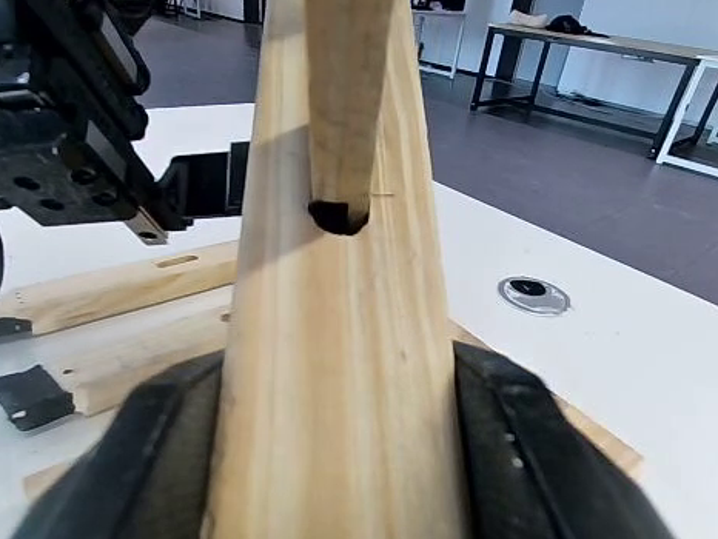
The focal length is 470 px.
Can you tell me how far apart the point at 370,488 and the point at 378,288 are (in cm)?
3.6

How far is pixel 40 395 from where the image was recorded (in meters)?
0.235

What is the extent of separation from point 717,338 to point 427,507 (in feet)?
1.324

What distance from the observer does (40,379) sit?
0.244 meters

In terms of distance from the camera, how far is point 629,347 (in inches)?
13.76

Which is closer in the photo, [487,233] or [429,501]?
[429,501]

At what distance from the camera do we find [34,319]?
11.38 inches

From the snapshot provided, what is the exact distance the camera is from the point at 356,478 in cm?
7.1

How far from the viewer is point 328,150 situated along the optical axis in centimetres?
8.1

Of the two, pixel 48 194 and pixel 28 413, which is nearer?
pixel 48 194

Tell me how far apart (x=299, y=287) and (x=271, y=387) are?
0.020m

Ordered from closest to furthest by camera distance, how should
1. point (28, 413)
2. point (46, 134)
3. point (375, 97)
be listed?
point (375, 97) < point (46, 134) < point (28, 413)

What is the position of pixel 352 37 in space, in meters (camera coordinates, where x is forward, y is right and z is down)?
(0.064, -0.001, -0.030)

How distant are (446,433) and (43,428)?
0.241m

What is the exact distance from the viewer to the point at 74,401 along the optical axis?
9.58 inches

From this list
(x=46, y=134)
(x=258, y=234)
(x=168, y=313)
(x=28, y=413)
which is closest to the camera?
(x=258, y=234)

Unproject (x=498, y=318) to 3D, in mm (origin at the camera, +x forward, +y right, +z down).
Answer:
(365, 109, 39)

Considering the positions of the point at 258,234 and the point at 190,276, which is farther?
the point at 190,276

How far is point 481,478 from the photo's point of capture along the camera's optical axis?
6.8 cm

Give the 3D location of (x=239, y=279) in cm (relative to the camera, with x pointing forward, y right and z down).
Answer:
(9.3, -2.4, 0.2)

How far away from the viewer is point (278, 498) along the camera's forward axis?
0.226ft

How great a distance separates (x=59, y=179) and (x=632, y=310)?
407 millimetres
